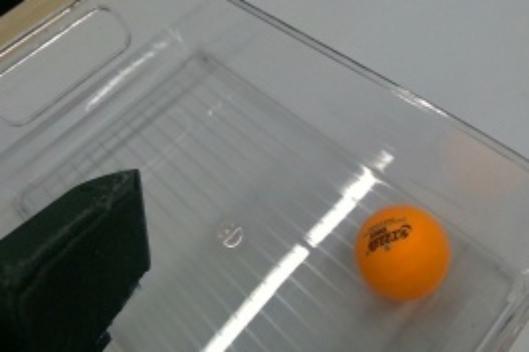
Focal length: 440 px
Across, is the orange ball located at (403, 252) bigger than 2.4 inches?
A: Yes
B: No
B
